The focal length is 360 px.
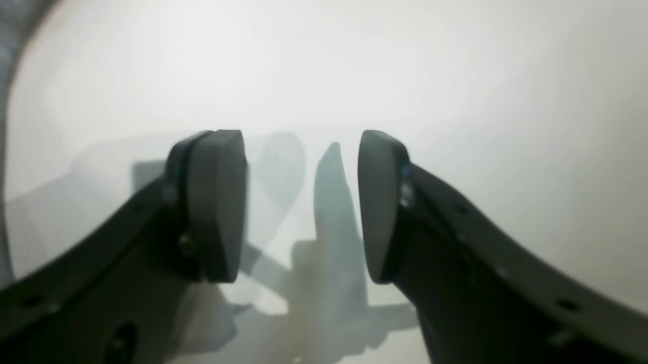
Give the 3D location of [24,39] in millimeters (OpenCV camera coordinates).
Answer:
(-86, -41, 101)

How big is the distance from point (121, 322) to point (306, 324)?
0.318ft

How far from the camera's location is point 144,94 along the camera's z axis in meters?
0.113

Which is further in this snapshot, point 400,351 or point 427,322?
point 400,351

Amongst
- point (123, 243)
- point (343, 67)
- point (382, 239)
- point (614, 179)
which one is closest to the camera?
point (123, 243)

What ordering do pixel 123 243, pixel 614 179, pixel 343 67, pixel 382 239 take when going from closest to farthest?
1. pixel 123 243
2. pixel 382 239
3. pixel 343 67
4. pixel 614 179

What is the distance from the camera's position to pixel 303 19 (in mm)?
123

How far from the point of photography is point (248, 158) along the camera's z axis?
5.04 inches

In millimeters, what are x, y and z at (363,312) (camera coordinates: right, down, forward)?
(17, 57, 158)

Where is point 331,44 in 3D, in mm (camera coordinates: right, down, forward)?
(3, -50, 128)

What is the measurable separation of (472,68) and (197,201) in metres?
0.125

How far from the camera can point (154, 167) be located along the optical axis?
0.390ft

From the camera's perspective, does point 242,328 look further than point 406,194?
Yes

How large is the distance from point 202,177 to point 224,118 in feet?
0.158

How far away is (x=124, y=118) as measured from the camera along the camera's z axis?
0.113m

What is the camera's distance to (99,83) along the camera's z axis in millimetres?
109

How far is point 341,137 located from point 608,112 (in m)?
0.143

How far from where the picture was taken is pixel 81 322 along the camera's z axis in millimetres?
54

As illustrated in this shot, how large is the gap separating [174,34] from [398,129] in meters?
0.087

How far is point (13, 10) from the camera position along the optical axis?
9.6 centimetres

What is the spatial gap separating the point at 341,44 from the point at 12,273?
13.3 centimetres

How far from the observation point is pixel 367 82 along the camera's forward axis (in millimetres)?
136
